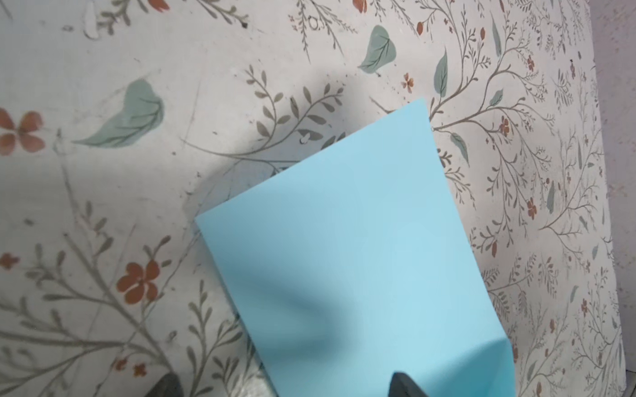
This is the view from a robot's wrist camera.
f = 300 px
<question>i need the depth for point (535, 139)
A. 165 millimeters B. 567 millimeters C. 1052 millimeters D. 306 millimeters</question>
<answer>D</answer>
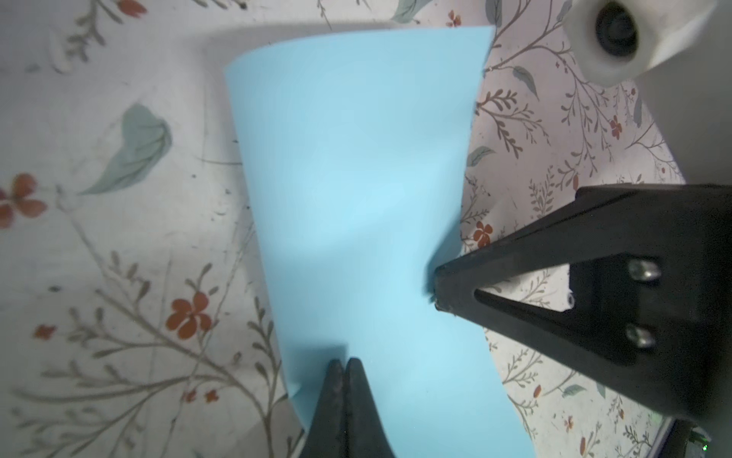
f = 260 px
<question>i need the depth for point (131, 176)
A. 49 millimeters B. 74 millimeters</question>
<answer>B</answer>
